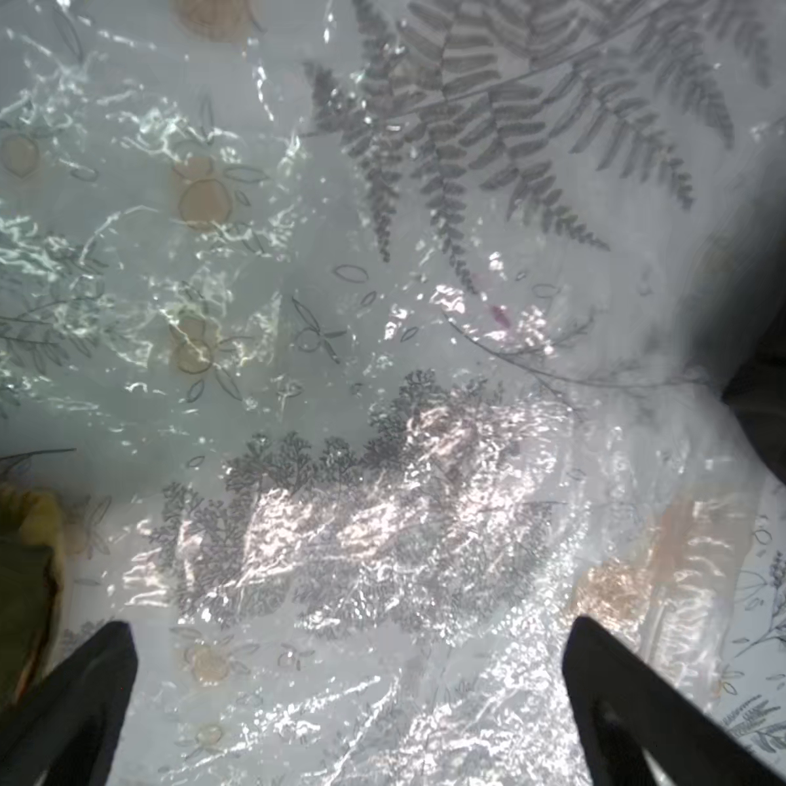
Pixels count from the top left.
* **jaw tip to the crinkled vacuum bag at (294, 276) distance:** 8 cm.
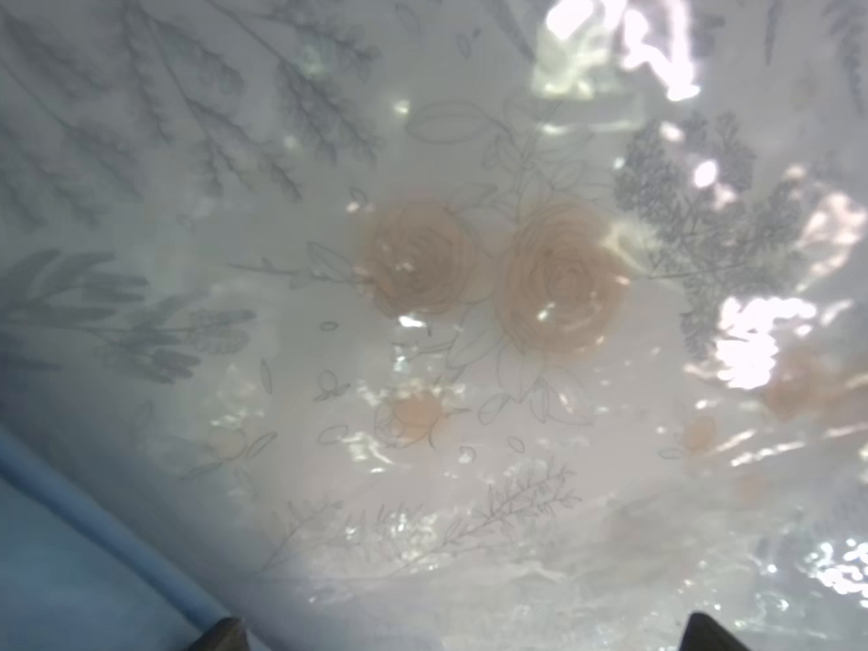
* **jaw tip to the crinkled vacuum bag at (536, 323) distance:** 8 cm.
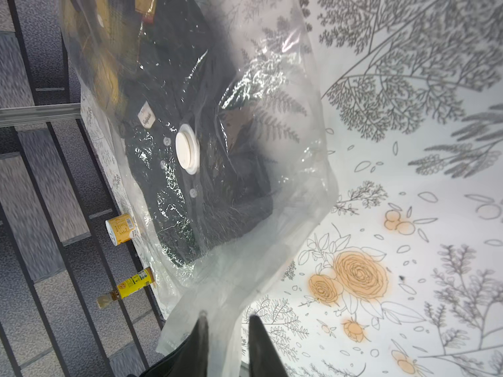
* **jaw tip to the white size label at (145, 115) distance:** 28 cm.
